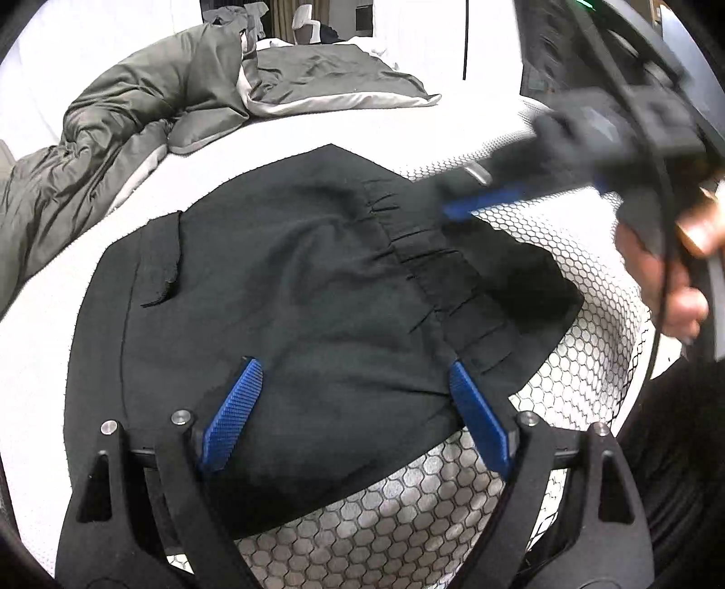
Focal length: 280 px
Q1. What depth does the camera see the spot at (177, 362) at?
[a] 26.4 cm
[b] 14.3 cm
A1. [b] 14.3 cm

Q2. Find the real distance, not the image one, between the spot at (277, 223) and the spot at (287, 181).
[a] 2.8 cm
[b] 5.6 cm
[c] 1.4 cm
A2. [b] 5.6 cm

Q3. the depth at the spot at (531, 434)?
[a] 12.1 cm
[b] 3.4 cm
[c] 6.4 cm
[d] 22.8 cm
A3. [c] 6.4 cm

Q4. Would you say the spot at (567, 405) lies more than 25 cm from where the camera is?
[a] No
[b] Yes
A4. [a] No

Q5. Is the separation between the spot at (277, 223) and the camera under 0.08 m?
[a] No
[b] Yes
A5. [a] No

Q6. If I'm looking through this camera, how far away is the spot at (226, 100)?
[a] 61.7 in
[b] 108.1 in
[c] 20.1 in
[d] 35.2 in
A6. [c] 20.1 in

